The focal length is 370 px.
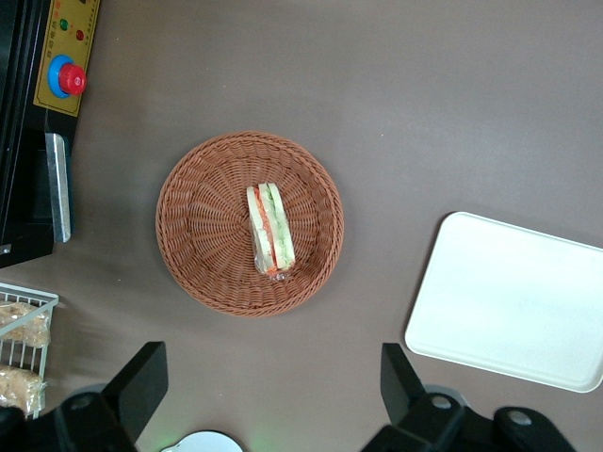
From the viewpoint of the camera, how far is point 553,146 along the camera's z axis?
60.5 cm

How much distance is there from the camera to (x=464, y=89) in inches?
23.22

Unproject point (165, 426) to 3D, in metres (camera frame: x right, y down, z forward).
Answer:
(-0.262, 0.369, 0.686)

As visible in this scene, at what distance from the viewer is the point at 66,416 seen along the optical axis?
0.098 meters

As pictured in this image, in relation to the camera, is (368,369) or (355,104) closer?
(355,104)

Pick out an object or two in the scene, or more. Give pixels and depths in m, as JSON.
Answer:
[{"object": "round reddish-brown basket", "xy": [203, 217], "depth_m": 0.611}, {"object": "sandwich", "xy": [269, 229], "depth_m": 0.546}, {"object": "red button", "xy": [65, 77], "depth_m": 0.498}, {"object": "cream tray", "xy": [513, 301], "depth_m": 0.646}]

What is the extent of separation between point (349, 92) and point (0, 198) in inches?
20.04

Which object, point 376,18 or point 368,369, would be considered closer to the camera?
point 376,18

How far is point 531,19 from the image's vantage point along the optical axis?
22.58 inches

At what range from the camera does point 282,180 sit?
1.965 ft

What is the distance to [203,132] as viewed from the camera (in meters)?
0.599

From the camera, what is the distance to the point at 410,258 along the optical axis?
0.635m

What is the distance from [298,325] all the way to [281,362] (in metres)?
0.078

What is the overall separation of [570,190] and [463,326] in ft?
0.966

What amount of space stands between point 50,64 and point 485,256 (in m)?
0.718

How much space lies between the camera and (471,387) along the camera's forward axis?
67.5 centimetres

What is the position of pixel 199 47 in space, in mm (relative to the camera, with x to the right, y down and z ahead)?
(-167, -292, 578)

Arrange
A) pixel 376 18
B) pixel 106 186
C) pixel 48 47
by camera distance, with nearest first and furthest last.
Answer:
pixel 48 47
pixel 376 18
pixel 106 186
